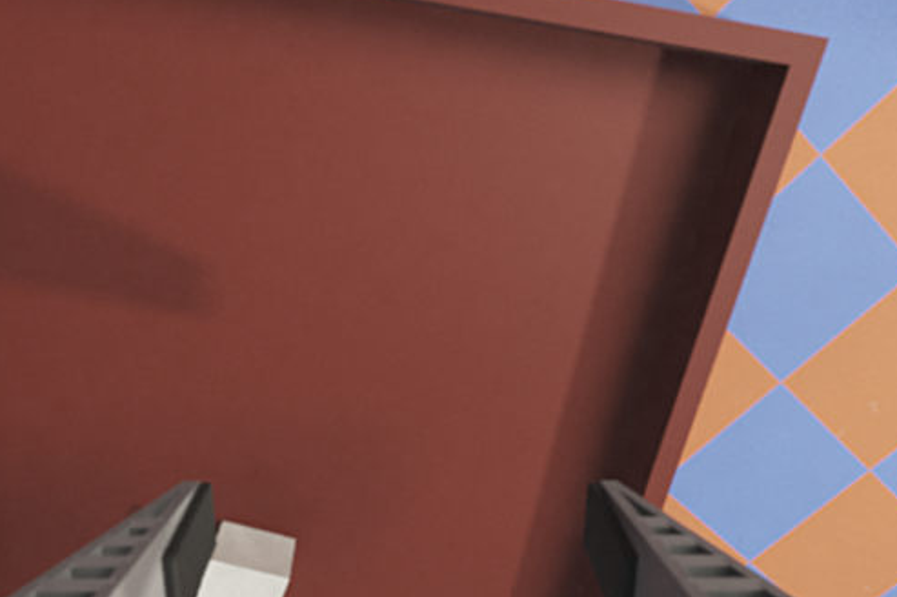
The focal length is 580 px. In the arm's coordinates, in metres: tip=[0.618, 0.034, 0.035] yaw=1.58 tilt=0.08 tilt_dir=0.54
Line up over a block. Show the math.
Block: pixel (241, 590)
Where the gripper would land: (392, 383)
Gap right in the image ≈ -0.036 m
Gap up in the image ≈ -0.048 m
Image right, in the arm's axes = (cos(yaw), sin(yaw)) = (cos(1.58), sin(1.58)) = (-0.009, 1.000)
Image up, in the arm's axes = (-sin(yaw), cos(yaw)) = (-1.000, -0.009)
Move = gap right × image right + gap up × image up = -0.036 × (-0.009, 1.000) + (-0.048) × (-1.000, -0.009) = (0.048, -0.036) m
New position = tip + move = (0.618, 0.034) + (0.048, -0.036) = (0.666, -0.002) m
Distance to move = √(0.048² + (-0.036)²) = 0.060 m
Lined up before the move (within 0.02 m)? 0.060 ≥ 0.02, so no
